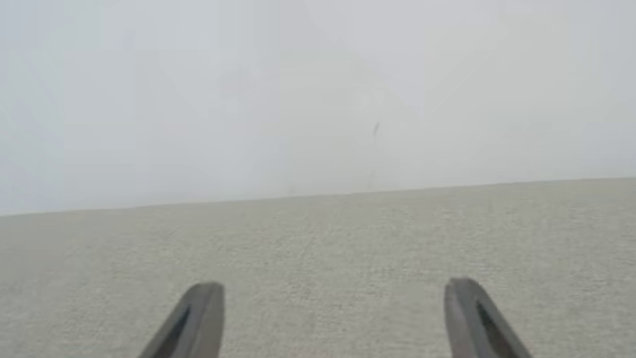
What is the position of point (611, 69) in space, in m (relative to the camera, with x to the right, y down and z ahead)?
(0.292, -0.109, 0.558)

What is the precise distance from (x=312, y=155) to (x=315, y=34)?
5.29 inches

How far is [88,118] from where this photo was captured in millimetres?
739

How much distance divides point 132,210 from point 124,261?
0.409 ft

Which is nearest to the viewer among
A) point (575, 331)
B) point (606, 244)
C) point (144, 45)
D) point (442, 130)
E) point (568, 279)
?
point (575, 331)

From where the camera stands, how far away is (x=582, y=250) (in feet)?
1.088

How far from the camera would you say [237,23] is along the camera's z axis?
0.641m

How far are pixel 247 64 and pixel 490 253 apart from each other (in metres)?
0.400

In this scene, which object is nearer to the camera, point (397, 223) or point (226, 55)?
point (397, 223)

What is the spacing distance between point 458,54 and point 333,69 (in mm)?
133

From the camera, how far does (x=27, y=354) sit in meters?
0.342

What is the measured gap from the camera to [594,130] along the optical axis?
582 millimetres

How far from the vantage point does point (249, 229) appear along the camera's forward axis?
0.448 metres

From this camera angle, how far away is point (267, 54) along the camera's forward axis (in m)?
0.647

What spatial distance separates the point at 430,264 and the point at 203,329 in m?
0.267

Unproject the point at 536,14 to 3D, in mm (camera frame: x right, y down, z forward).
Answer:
(212, -159, 559)

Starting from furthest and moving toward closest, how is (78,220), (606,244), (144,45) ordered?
(144,45) → (78,220) → (606,244)

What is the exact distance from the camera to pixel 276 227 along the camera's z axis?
0.444 metres

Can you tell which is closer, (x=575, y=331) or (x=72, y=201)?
(x=575, y=331)

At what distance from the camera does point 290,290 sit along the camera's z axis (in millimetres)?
348

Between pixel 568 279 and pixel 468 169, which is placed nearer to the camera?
pixel 568 279

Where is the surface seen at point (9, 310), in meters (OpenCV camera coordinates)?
(-0.221, 0.094, 0.399)

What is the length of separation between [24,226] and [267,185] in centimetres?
27.2
